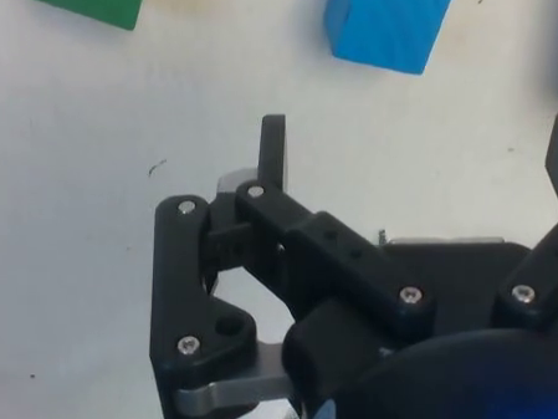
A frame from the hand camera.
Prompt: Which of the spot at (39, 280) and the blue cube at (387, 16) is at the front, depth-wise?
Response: the blue cube at (387, 16)

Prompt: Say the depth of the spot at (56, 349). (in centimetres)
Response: ~57.1 centimetres

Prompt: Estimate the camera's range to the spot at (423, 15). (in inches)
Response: ~14.7 inches

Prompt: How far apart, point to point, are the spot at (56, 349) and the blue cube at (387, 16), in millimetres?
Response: ~354 millimetres

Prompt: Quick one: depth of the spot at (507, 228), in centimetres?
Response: ~51.6 centimetres

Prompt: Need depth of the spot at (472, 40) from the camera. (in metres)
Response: ~0.436 metres

